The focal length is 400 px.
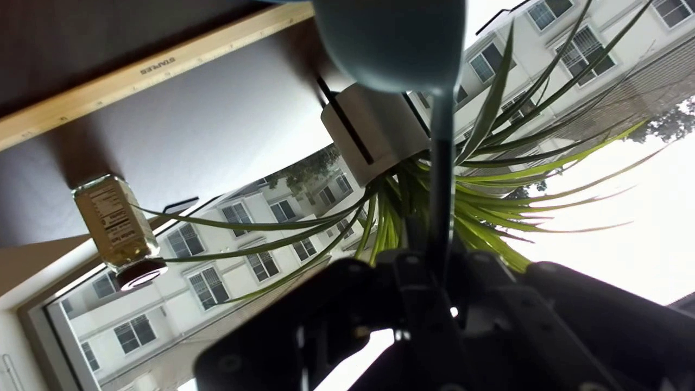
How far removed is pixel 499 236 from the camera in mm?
394

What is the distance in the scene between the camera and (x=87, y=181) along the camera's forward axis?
1.266ft

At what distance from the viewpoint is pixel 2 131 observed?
258 mm

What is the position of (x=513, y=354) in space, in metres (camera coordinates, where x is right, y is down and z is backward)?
(0.036, 0.035, -0.087)

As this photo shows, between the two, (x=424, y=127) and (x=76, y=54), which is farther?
(x=424, y=127)

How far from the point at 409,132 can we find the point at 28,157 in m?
0.337

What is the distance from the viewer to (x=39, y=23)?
20.8 cm

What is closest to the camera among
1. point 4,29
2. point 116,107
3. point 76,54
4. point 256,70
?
point 4,29

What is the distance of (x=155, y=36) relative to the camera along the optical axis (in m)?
0.258

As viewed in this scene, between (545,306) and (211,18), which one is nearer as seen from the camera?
(545,306)

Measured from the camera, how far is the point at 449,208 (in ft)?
0.430

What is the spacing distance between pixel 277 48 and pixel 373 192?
186 mm

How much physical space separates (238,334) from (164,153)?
0.376 meters

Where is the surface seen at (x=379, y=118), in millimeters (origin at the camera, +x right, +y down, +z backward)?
(31, -84, -429)

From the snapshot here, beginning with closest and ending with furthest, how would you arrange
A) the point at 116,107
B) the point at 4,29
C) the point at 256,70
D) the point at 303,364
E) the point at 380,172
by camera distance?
the point at 303,364
the point at 4,29
the point at 116,107
the point at 256,70
the point at 380,172

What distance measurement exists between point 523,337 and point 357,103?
0.373 m

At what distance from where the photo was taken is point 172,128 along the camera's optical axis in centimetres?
37.9

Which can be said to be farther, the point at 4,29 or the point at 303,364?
the point at 4,29

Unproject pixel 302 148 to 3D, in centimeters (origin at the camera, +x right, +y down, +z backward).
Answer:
(-8.1, -8.2, -67.4)

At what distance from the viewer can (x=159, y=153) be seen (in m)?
0.412

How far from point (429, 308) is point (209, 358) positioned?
0.050 m

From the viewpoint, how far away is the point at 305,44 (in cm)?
36.1

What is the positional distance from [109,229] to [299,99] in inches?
9.46
